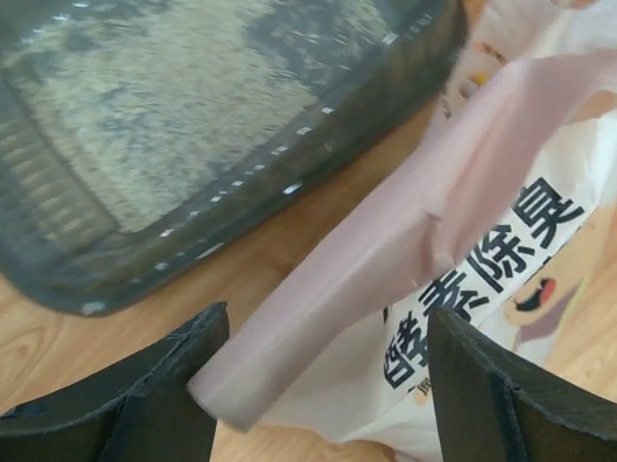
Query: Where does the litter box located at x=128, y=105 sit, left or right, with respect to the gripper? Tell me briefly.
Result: Left!
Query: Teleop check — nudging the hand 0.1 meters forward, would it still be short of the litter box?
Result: yes
